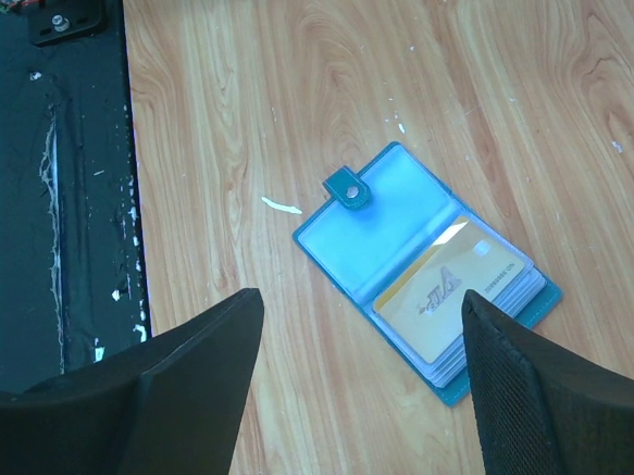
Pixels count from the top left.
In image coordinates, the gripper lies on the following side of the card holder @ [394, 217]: left.
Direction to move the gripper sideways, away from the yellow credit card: left.
